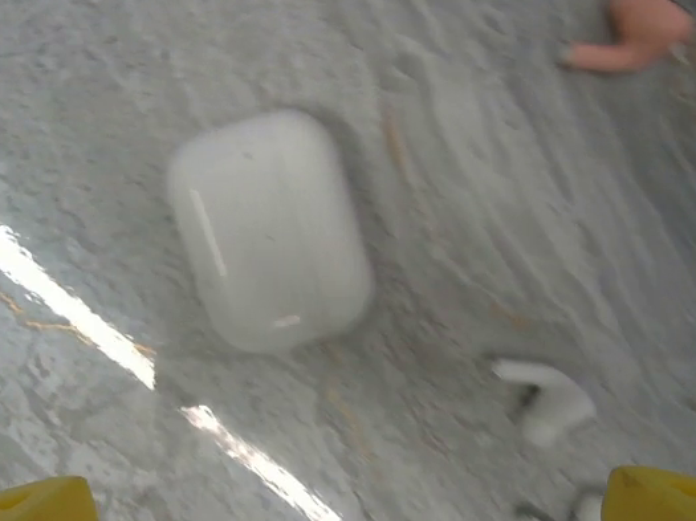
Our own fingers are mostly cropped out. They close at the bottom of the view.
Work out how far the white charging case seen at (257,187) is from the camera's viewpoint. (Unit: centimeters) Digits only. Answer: 12.6
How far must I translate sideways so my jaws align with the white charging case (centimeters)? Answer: left by 2.2
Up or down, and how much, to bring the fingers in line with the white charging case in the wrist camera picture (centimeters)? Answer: up by 4.3
